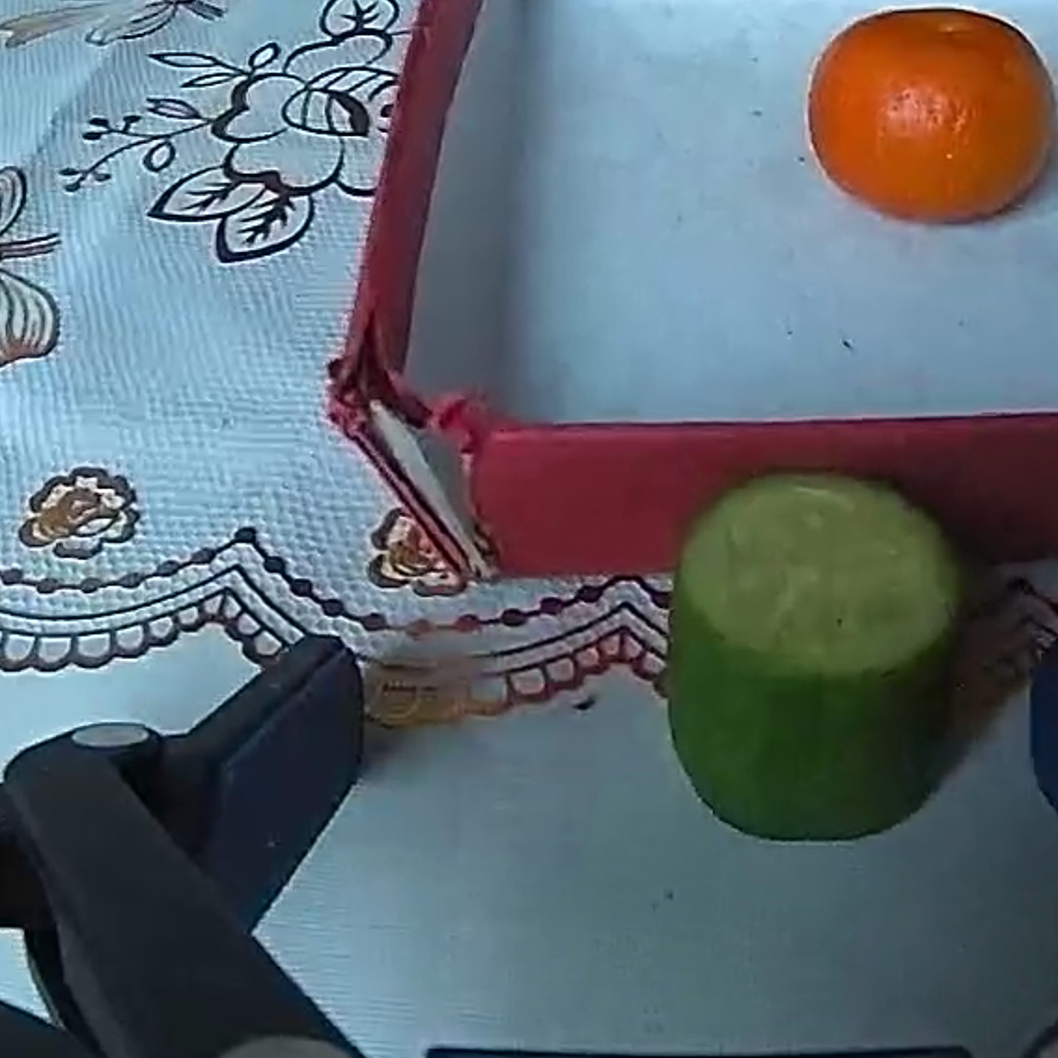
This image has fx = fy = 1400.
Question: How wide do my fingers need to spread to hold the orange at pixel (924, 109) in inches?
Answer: About 1.7 in.

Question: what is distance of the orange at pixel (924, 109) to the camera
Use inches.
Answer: 9.2 in, roughly.

